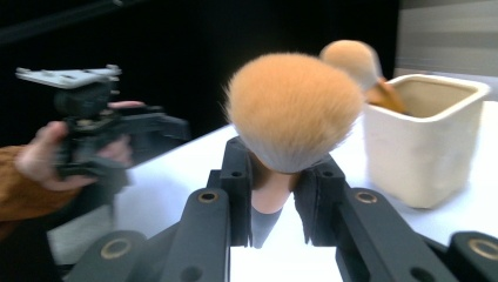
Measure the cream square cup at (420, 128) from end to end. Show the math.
True span ≈ 12.9 cm
Edges: (402, 199), (434, 75)
Apparent span = √((434 - 402)² + (199 - 75)²) = 128 px
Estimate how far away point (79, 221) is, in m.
1.498
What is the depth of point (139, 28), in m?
0.942
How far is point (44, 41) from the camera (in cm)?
86.7
